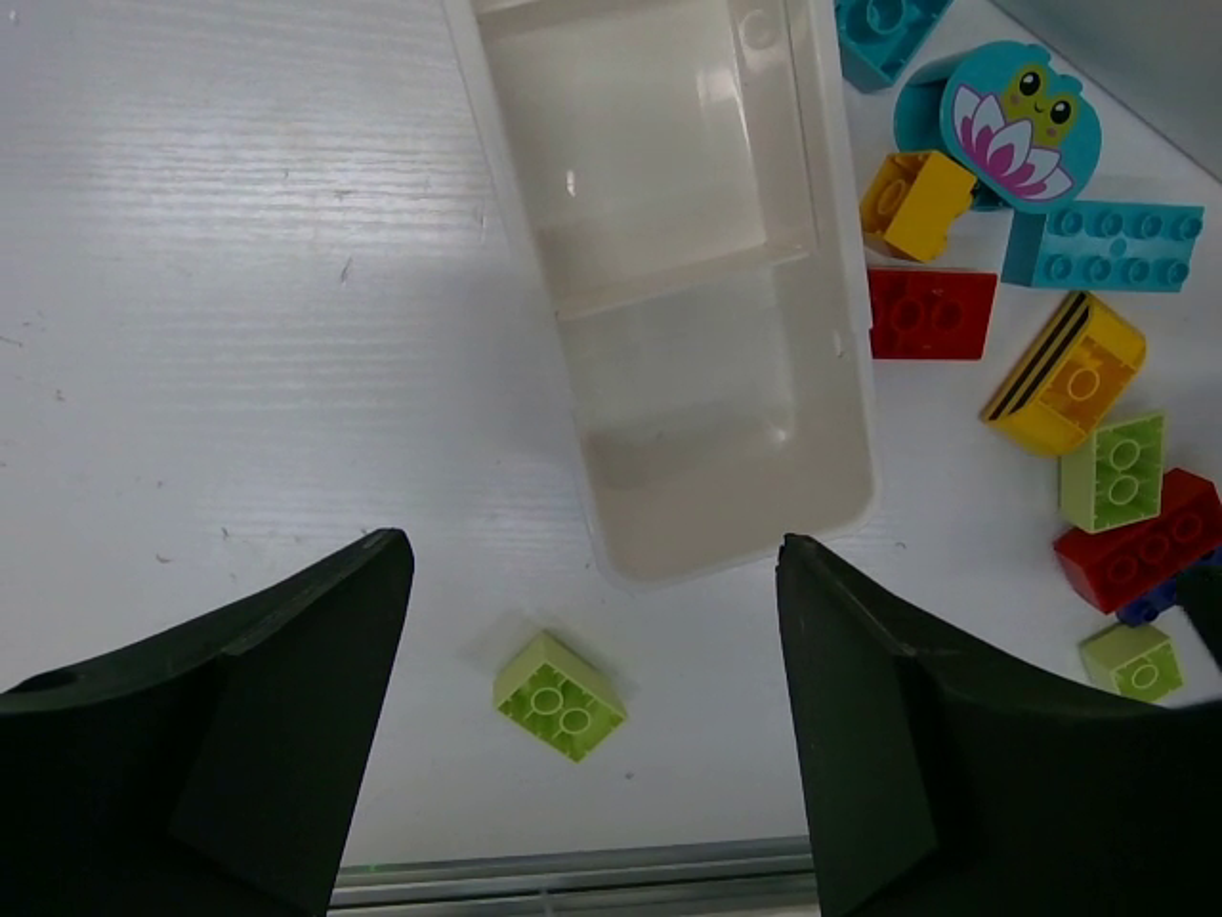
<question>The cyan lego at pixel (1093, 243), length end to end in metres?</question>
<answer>0.067</answer>
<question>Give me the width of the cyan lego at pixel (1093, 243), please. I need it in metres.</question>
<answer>0.031</answer>
